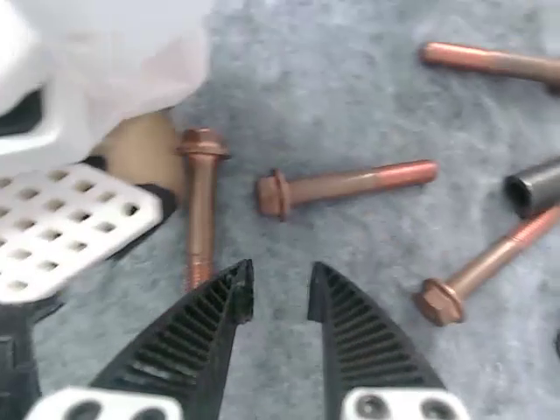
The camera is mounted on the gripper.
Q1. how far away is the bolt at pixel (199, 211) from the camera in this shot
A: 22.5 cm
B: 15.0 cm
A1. B

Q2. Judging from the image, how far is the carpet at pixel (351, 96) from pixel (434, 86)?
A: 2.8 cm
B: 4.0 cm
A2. B

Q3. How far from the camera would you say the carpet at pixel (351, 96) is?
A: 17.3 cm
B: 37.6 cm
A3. A

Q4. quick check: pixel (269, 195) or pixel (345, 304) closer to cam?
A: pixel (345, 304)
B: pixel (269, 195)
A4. A

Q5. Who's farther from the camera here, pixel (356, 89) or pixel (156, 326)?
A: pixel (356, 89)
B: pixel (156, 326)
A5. A

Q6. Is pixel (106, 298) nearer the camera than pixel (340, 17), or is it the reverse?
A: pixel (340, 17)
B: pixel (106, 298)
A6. B

